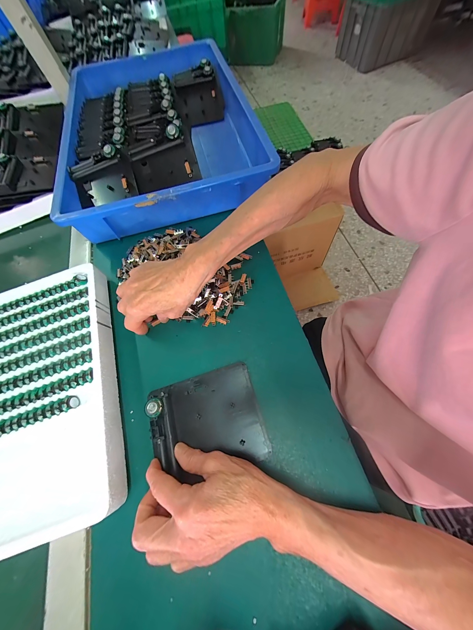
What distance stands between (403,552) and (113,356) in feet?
1.16

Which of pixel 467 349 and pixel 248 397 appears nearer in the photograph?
pixel 467 349

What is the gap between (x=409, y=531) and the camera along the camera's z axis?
0.618 ft

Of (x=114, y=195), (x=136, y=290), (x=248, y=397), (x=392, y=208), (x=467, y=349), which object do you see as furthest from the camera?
(x=114, y=195)

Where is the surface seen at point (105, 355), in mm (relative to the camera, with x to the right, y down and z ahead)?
(-169, 53, 275)

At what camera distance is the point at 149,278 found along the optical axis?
24.1cm

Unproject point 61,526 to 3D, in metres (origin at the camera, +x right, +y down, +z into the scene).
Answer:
(-0.166, 0.200, 0.202)

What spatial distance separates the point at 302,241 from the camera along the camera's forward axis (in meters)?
0.95

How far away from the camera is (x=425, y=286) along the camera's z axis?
206mm

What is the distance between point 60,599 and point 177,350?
0.26 m

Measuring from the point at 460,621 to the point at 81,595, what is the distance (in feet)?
1.05

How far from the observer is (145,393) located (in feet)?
0.92

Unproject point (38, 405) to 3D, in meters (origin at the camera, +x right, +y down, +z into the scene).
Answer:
(-0.239, 0.109, 0.258)

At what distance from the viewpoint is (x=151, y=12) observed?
78.2 cm

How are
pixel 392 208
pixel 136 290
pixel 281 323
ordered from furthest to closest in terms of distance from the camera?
pixel 281 323
pixel 136 290
pixel 392 208

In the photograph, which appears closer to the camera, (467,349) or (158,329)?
(467,349)

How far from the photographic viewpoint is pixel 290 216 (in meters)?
0.27

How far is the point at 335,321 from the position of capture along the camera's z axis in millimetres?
410

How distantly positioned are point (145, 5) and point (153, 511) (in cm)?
146.0

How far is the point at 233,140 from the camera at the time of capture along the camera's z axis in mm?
478

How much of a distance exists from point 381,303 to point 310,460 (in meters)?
0.29

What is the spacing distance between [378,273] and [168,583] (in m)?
1.39

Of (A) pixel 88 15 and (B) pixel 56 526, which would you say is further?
(A) pixel 88 15
